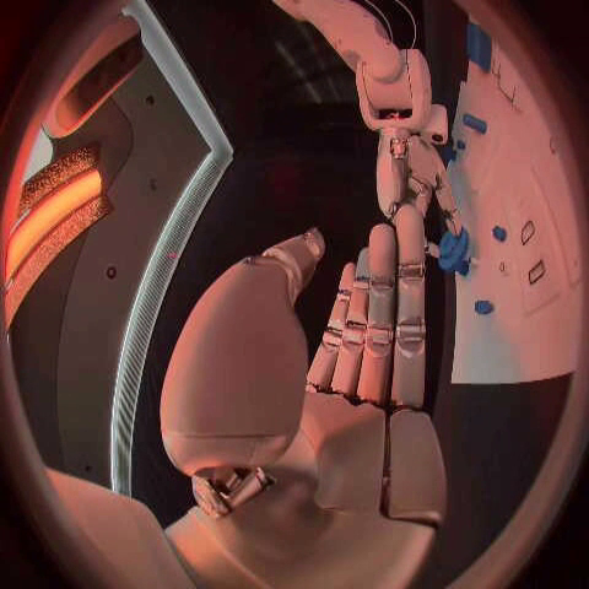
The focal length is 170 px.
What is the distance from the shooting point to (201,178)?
4.591 feet

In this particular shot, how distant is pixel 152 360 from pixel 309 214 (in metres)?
1.444

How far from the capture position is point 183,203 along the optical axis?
1269mm

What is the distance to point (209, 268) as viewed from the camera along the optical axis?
3.440 feet

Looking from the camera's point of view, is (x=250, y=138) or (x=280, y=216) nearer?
(x=280, y=216)

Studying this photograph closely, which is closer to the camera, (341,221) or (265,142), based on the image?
(341,221)

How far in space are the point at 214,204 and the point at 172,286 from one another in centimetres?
69.3

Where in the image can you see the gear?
[455, 252]

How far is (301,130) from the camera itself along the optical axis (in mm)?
1206

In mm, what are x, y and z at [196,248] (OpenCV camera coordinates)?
(-816, -300, 1188)

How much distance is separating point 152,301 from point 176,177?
3.147ft

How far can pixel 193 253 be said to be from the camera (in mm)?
1188

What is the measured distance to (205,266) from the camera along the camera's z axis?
106.9cm

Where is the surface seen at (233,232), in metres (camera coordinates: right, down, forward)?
(-0.439, -0.344, 1.071)

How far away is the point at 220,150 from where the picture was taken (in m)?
1.517

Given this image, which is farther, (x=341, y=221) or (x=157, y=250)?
(x=157, y=250)

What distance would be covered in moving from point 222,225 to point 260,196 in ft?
1.121

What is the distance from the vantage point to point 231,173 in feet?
4.640
